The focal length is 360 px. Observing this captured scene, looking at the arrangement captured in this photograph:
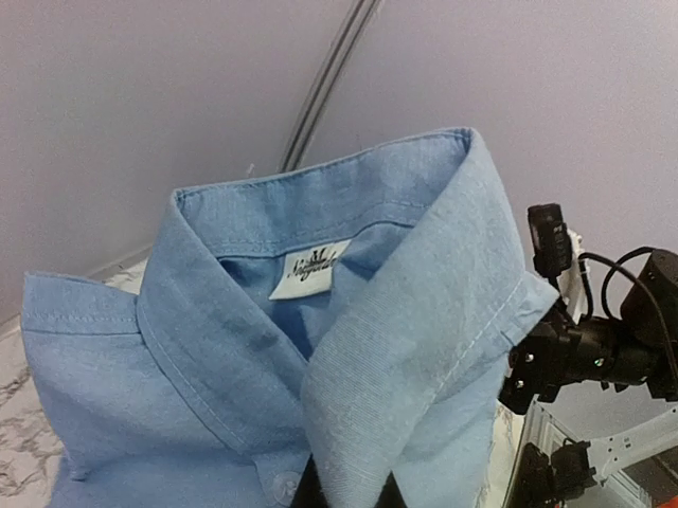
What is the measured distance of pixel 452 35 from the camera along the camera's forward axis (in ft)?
1.588

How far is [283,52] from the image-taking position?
48.9 cm

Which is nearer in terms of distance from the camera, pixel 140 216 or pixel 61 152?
pixel 61 152

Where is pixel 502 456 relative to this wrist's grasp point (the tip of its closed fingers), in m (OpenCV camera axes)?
(0.278, 0.294, 0.435)

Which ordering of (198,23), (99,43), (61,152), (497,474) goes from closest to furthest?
(99,43) → (61,152) → (198,23) → (497,474)

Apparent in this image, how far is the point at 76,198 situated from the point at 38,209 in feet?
0.177

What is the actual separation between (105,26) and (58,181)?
182 millimetres

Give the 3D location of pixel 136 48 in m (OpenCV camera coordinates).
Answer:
(-0.224, -0.228, 0.290)

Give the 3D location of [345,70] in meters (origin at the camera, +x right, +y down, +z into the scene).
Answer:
(0.000, -0.358, 0.606)

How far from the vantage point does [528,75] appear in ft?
1.481

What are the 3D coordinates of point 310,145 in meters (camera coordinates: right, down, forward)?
(-0.072, -0.240, 0.714)

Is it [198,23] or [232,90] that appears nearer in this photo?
[198,23]

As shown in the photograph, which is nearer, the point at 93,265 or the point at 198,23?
the point at 198,23

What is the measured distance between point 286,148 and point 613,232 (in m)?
0.632

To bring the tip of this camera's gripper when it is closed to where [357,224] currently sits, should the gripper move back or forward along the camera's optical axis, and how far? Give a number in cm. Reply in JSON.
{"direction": "forward", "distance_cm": 7.5}

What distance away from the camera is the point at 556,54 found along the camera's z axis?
41.2 cm

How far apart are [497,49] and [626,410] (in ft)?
2.437

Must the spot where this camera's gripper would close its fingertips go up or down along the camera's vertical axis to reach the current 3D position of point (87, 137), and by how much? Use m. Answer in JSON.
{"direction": "up", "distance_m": 0.193}

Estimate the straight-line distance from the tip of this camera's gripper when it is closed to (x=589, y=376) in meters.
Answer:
0.248

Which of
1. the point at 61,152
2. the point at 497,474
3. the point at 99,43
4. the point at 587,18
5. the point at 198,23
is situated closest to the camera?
the point at 99,43

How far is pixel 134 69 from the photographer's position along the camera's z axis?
0.308 m

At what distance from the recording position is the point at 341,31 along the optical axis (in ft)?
1.791

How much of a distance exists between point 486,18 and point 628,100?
9.96 inches

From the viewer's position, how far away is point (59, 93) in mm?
250

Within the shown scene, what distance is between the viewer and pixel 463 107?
1.733ft

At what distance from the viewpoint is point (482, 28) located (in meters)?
0.455

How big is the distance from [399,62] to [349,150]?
0.652ft
